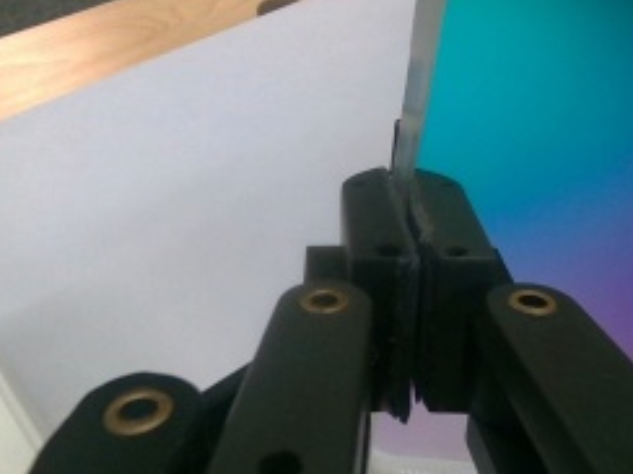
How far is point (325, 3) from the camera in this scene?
462mm

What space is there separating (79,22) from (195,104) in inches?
5.73

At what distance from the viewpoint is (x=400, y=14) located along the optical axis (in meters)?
0.464

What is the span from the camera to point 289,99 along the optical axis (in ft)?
1.283

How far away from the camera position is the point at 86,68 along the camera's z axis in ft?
1.375

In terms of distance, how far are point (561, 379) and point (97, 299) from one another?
0.267m

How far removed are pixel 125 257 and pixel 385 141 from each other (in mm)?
179

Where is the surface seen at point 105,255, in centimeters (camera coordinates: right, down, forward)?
(-11.0, 1.0, 30.5)

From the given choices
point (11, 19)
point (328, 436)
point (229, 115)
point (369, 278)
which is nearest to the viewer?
point (328, 436)

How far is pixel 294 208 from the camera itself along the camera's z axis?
335 millimetres

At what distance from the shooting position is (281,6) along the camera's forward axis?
488mm

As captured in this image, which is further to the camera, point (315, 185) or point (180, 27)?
point (180, 27)

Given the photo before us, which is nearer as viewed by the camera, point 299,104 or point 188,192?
point 188,192

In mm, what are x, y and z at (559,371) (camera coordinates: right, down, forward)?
(28, 15, 61)

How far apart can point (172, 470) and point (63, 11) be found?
1.642m

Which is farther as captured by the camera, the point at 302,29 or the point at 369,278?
the point at 302,29

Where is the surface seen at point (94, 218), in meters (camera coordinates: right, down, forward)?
(-0.120, -0.009, 0.318)

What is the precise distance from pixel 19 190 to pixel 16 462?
0.152 m

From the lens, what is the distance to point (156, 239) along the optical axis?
31.4 centimetres

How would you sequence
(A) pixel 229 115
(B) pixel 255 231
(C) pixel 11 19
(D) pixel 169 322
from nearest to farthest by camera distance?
(D) pixel 169 322 < (B) pixel 255 231 < (A) pixel 229 115 < (C) pixel 11 19

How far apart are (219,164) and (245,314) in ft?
0.345

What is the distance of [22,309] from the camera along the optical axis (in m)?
0.282

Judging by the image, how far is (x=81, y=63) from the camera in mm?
422
